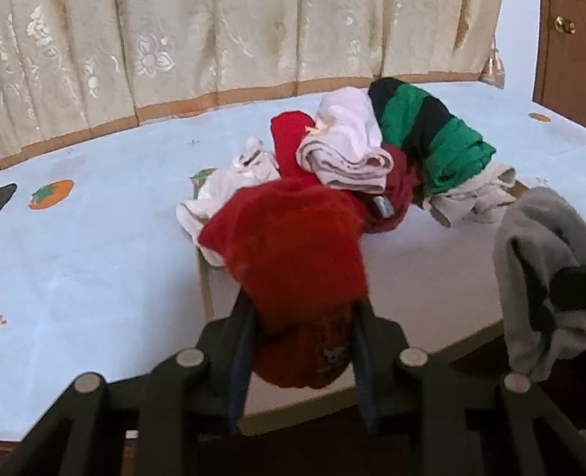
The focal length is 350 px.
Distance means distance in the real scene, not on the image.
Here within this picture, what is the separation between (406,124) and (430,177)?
5.7 cm

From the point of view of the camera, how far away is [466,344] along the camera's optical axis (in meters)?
0.184

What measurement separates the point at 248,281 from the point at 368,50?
2.282 ft

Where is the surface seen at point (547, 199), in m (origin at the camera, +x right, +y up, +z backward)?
(0.109, 0.014, -0.119)

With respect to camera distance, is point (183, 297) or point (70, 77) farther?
point (70, 77)

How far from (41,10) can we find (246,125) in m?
0.448

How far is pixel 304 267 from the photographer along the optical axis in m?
0.101

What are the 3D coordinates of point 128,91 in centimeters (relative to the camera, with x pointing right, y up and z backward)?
(-30.9, 26.5, -55.4)

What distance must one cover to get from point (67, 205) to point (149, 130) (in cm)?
25.1

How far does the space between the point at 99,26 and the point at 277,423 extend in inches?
24.85

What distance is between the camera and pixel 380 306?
0.240m

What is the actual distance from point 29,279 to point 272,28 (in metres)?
0.574

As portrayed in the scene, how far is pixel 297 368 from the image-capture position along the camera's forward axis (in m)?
0.106

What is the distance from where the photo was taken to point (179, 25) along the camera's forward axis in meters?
0.507

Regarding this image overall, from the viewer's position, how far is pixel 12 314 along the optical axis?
24.1cm

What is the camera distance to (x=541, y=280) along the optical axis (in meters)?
0.104

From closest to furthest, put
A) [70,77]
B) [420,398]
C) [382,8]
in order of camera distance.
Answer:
[420,398], [70,77], [382,8]

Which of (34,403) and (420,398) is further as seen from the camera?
(34,403)

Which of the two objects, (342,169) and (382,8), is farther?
(382,8)

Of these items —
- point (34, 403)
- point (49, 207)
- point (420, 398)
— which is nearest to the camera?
point (420, 398)

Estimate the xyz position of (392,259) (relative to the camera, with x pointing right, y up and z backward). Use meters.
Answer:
(0.081, -0.019, -0.277)

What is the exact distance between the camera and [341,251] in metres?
0.103

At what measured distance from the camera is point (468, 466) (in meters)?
0.046
